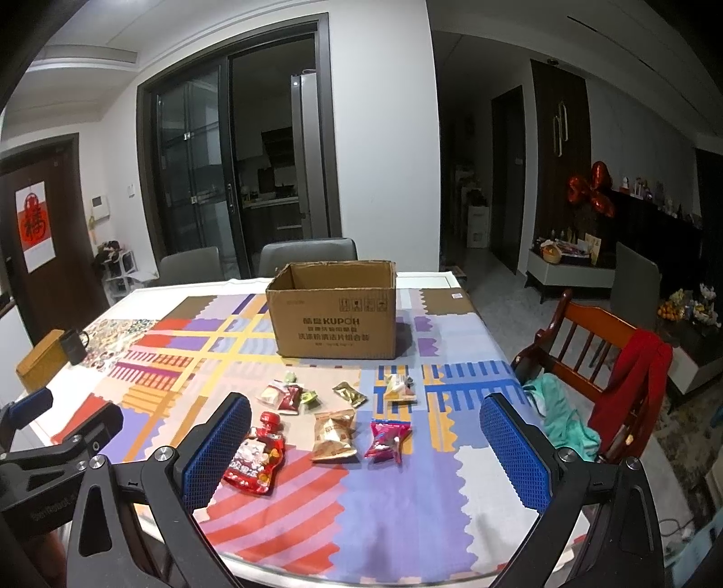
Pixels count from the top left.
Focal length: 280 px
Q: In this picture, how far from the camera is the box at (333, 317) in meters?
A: 0.48
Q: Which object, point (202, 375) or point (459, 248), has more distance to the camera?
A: point (459, 248)
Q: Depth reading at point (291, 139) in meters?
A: 3.14
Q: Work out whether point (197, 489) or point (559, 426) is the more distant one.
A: point (559, 426)
